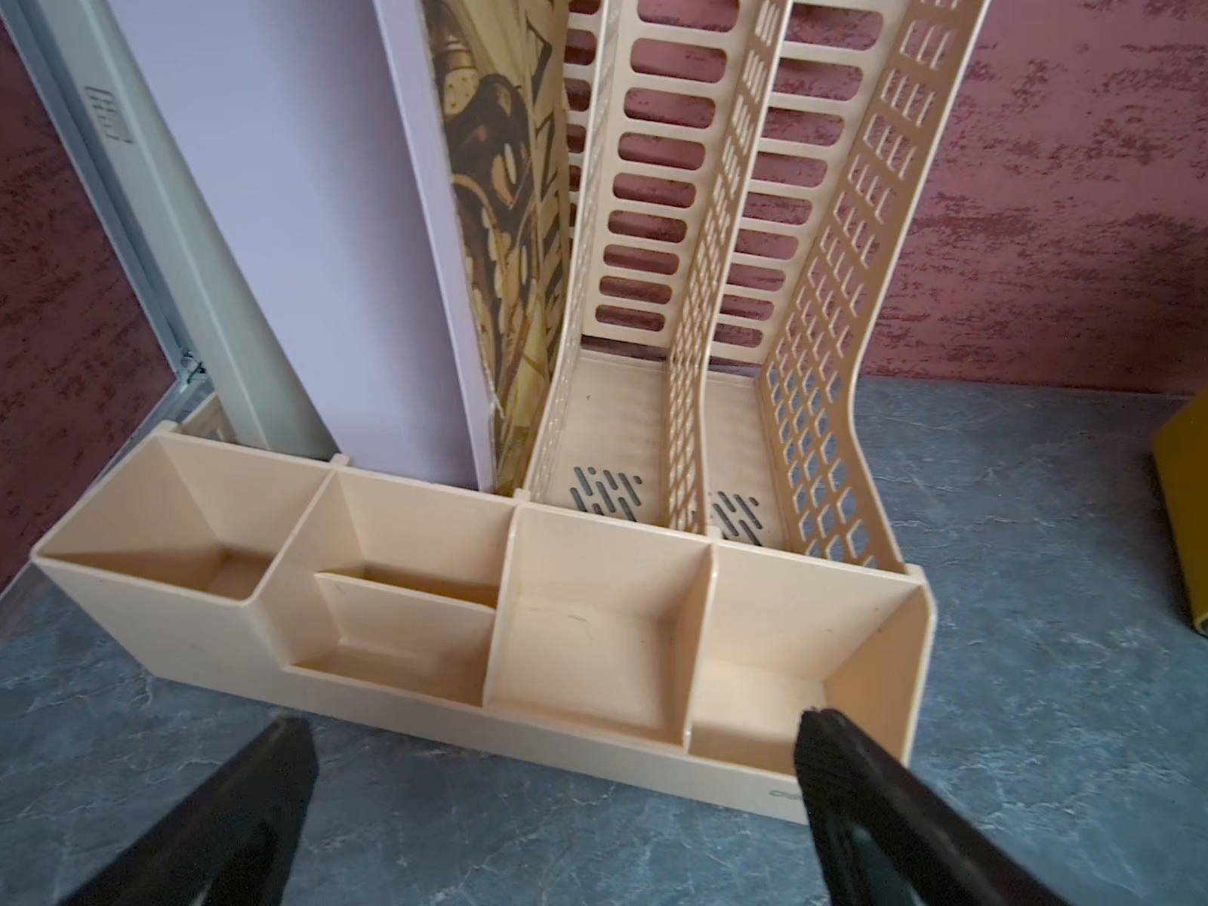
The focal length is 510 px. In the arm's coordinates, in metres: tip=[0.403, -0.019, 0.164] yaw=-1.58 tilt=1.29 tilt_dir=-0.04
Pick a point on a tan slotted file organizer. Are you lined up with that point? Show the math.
Tan slotted file organizer: at (624, 639)
Where the gripper would land if lowered straight down: (520, 892)
Error right in the image ~ 0.043 m
Error up in the image ~ 0.082 m
Image right, in the arm's axes = (cos(yaw), sin(yaw)) = (cos(-1.58), sin(-1.58)) = (-0.009, -1.000)
Image up, in the arm's axes = (-sin(yaw), cos(yaw)) = (1.000, -0.009)
Move = error right * image right + error up * image up = 0.043 * (-0.009, -1.000) + 0.082 * (1.000, -0.009) = (0.082, -0.044) m
New position = tip + move = (0.403, -0.019) + (0.082, -0.044) = (0.485, -0.063) m
Distance to move = sqrt(0.082**2 + (-0.044)**2) = 0.093 m
Lined up (within 0.02 m)? 0.093 >= 0.02, so no
